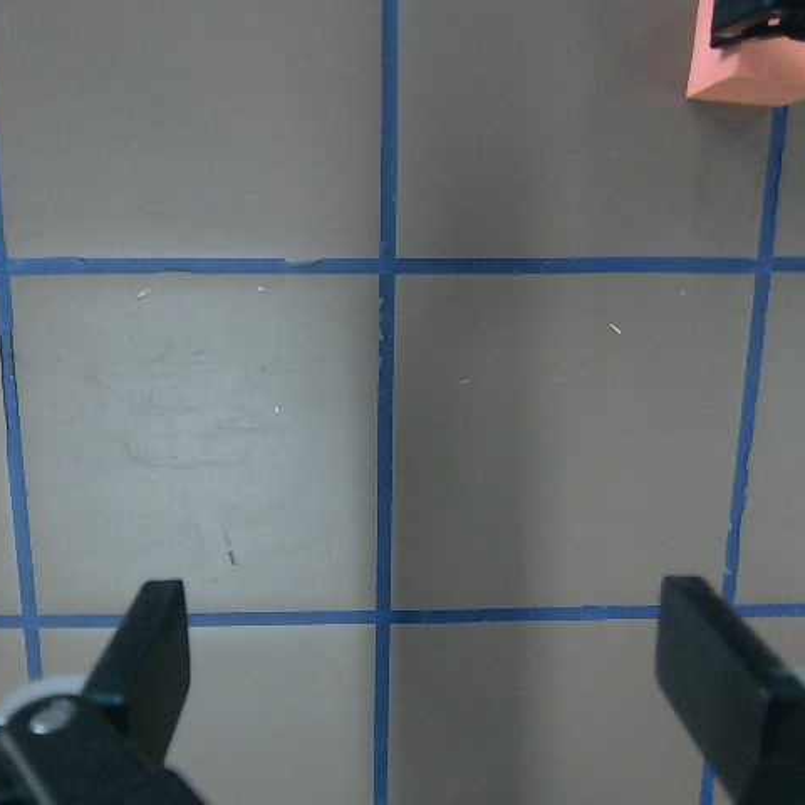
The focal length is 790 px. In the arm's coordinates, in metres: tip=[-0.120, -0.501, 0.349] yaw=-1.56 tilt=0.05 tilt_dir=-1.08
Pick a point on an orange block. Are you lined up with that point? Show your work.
Orange block: at (772, 71)
Spot straight below the gripper: (370, 362)
Error right in the image ≈ 0.215 m
Error up in the image ≈ 0.161 m
Image right, in the arm's axes = (cos(yaw), sin(yaw)) = (cos(-1.56), sin(-1.56)) = (0.011, -1.000)
Image up, in the arm's axes = (-sin(yaw), cos(yaw)) = (1.000, 0.011)
Move = error right × image right + error up × image up = 0.215 × (0.011, -1.000) + 0.161 × (1.000, 0.011) = (0.163, -0.213) m
New position = tip + move = (-0.120, -0.501) + (0.163, -0.213) = (0.043, -0.714) m
Distance to move = √(0.163² + (-0.213)²) = 0.268 m
Lined up (within 0.02 m)? 0.268 ≥ 0.02, so no
